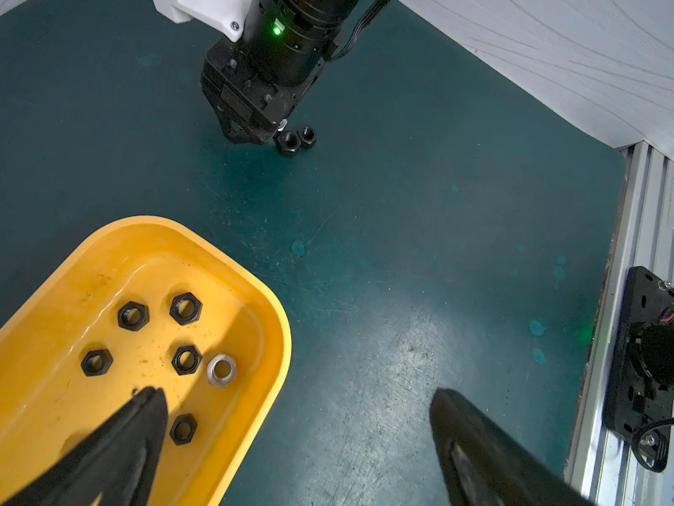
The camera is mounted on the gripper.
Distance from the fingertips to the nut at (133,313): 20 centimetres.
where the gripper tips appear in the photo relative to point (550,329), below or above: Below.
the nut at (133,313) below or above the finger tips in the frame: Above.
